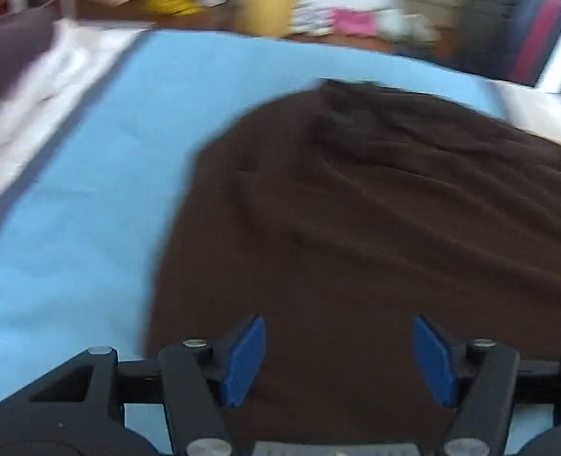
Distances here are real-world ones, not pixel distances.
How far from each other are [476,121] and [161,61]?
1.297ft

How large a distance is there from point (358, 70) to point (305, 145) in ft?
0.65

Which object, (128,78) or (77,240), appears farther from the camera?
(128,78)

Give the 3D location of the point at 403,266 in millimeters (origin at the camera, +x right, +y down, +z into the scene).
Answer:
(85, 27, 296)

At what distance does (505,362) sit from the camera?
0.08m

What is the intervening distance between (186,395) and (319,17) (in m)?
1.69

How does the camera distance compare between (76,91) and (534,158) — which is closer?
(534,158)

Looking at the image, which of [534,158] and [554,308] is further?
[534,158]

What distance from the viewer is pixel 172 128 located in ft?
1.43

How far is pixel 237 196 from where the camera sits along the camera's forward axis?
337 millimetres

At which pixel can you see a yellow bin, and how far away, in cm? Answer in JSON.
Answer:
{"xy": [267, 4], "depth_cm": 137.5}

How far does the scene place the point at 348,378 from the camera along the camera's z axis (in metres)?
0.25

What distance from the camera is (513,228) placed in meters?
0.32

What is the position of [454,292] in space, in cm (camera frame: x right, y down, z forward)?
(11.8, 4.5, 28.2)

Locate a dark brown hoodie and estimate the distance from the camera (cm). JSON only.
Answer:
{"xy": [388, 222], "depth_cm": 32.5}

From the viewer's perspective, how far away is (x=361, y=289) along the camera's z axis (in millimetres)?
286

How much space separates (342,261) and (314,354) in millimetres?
72

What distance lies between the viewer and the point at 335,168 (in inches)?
14.26

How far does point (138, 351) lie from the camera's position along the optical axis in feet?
0.89

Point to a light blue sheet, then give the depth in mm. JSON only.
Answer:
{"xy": [53, 222], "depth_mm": 349}
